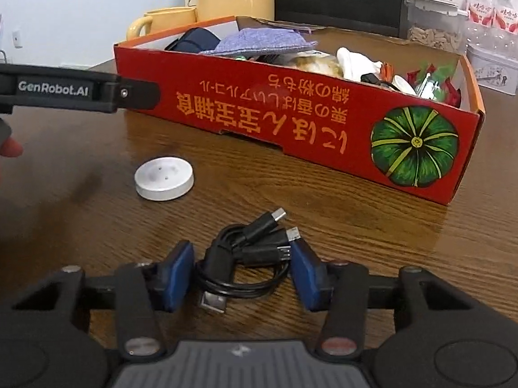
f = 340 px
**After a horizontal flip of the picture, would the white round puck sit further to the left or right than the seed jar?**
right

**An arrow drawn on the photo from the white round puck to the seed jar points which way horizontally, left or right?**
right

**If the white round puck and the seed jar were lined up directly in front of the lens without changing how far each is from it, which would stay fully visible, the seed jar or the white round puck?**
the white round puck

